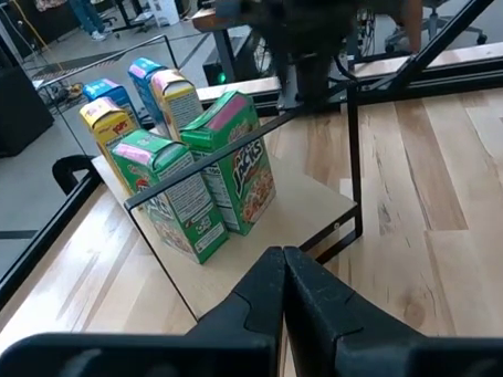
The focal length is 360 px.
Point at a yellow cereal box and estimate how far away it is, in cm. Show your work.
Position in the image: (174, 88)
Endpoints: (161, 109), (196, 94)
Size in the image = sqrt((196 - 161)^2 + (109 - 94)^2) = 38 px
True size ≈ 4.4 cm
Depth = focal length * true size / size in the image = 360 * 4.4 / 38 = 41.7 cm
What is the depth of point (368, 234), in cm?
40.1
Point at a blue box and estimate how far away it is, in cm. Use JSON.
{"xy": [144, 67], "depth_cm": 48.5}
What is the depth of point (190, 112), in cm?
41.3
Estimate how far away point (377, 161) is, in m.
0.495
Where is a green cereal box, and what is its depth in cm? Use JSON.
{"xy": [240, 177], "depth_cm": 35.1}
